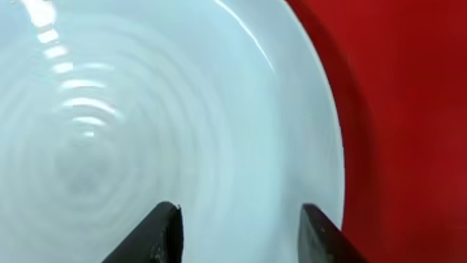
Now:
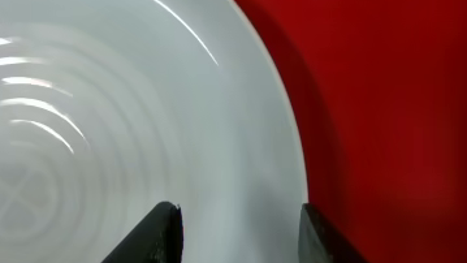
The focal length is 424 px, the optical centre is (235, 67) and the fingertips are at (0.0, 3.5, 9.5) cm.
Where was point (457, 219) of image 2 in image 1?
out of view
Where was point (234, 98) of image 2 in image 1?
[281, 92]
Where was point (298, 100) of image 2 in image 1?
[340, 94]
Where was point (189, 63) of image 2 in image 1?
[240, 57]
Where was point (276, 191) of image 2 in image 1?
[314, 185]
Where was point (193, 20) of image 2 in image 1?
[247, 19]
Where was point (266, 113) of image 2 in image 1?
[308, 105]
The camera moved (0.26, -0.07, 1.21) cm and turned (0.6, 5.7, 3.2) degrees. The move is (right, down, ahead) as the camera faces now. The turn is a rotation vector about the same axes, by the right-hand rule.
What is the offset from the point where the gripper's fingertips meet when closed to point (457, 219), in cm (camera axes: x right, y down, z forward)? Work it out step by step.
Same point in image 1: out of view, so can't triangulate
Depth ~ 13.2 cm
Right of the camera = (x - centre x) * depth / focal length = (457 - 235) * 13.2 / 424 = 6.9 cm
Down from the camera = (y - centre y) * depth / focal length = (219 - 67) * 13.2 / 424 = 4.7 cm
From the fingertips = (right, down, depth) - fingertips = (6.9, 4.7, 13.2) - (0.0, 3.5, 9.5) = (6.9, 1.2, 3.7) cm
Would the fingertips close on that exact spot? no
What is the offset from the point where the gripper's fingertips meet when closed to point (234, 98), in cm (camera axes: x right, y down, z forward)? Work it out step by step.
Same point in image 1: (281, 92)
Lens distortion: small
With the camera's turn undone = (281, 92) rotated by (-0.6, -5.7, -3.2) degrees = (240, 95)
Parallax in x = 240 - 234 = 6 px, too small to triangulate
Depth ~ 13.2 cm
Right of the camera = (x - centre x) * depth / focal length = (234 - 235) * 13.2 / 424 = 0.0 cm
Down from the camera = (y - centre y) * depth / focal length = (98 - 67) * 13.2 / 424 = 1.0 cm
From the fingertips = (right, down, depth) - fingertips = (0.0, 1.0, 13.2) - (0.0, 3.5, 9.5) = (0.0, -2.5, 3.7) cm
Would the fingertips close on that exact spot? no
